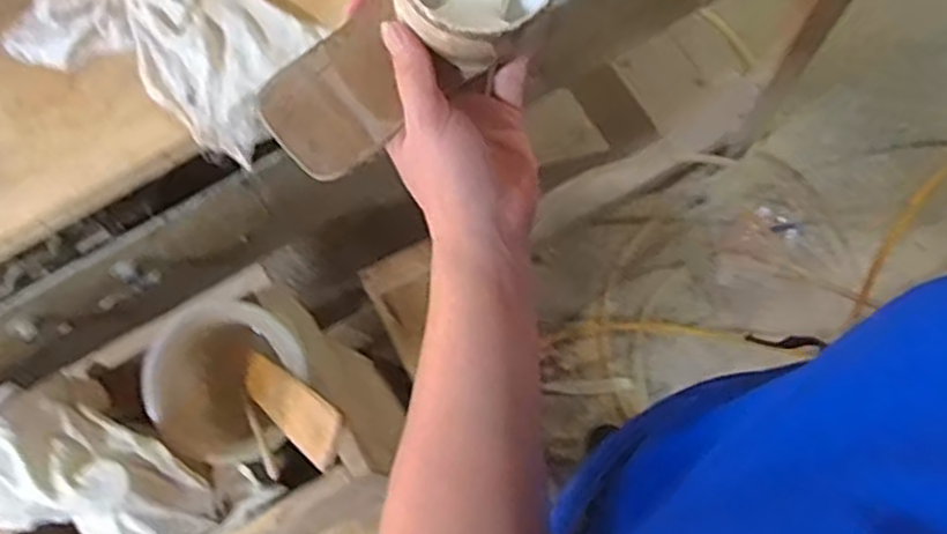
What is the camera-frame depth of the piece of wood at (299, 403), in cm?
59.4
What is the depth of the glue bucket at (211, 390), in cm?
64.9
